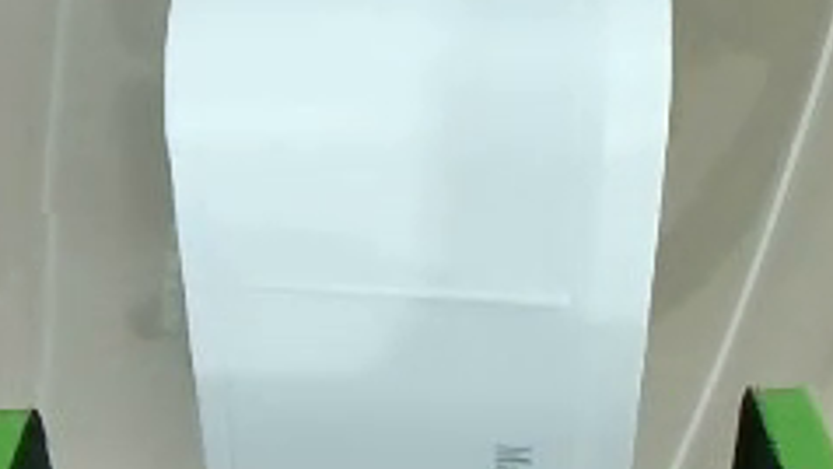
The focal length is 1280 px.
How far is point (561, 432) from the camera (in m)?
0.129
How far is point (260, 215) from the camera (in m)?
0.121
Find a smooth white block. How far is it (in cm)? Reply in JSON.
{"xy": [418, 47], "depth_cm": 11.4}
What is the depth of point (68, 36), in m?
0.195
